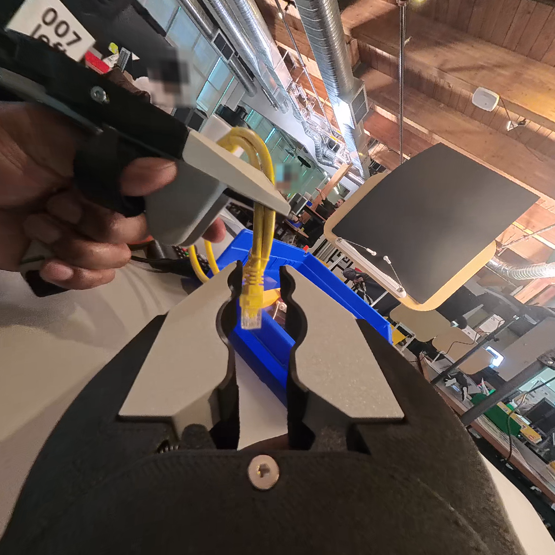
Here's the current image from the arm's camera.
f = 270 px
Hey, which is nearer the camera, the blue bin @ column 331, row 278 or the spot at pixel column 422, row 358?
The blue bin @ column 331, row 278
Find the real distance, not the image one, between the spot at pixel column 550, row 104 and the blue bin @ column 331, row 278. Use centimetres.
365.8 cm
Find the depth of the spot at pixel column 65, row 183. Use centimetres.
13.6 cm
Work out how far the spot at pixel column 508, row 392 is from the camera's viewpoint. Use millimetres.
632 mm
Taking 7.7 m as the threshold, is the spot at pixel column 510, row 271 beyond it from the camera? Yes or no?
No
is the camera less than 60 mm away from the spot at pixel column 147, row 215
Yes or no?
No
